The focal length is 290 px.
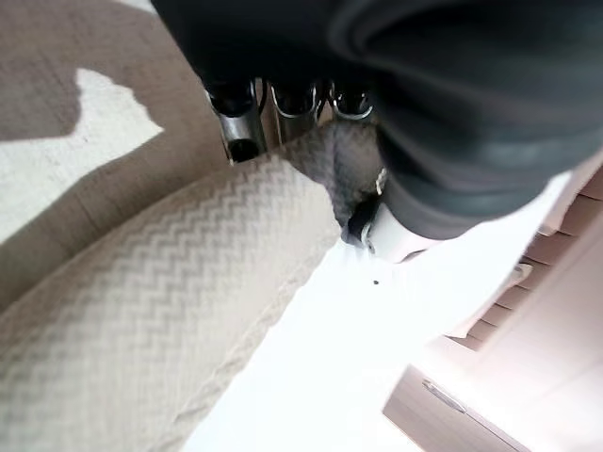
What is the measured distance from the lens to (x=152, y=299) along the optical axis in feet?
0.305

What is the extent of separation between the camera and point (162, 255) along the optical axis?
95 mm

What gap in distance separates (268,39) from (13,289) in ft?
0.526

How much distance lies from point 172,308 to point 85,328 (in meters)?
0.023

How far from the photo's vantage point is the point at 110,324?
0.088 metres

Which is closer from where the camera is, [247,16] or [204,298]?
[247,16]

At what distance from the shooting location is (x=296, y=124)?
0.408 feet

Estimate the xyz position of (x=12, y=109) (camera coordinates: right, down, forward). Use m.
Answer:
(-0.120, -0.054, 0.119)

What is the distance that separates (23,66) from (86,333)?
0.378 ft

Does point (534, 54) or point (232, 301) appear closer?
point (534, 54)

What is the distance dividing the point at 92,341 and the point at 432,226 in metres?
0.108

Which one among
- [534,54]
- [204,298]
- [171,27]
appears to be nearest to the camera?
[534,54]

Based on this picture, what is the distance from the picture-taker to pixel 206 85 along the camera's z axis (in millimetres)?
97

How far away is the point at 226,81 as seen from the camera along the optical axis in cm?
9.1

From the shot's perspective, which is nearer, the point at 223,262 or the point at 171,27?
the point at 171,27

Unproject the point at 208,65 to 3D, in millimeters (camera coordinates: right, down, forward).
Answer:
(-28, -49, 82)

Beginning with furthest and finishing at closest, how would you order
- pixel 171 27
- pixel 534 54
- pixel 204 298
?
1. pixel 204 298
2. pixel 171 27
3. pixel 534 54

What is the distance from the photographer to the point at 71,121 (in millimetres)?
136

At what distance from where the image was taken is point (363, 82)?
78 mm

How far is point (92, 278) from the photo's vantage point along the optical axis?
93mm

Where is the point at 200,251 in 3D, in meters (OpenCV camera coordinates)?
(-0.037, 0.003, 0.100)

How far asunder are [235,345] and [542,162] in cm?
10.5

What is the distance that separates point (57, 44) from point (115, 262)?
0.342 ft
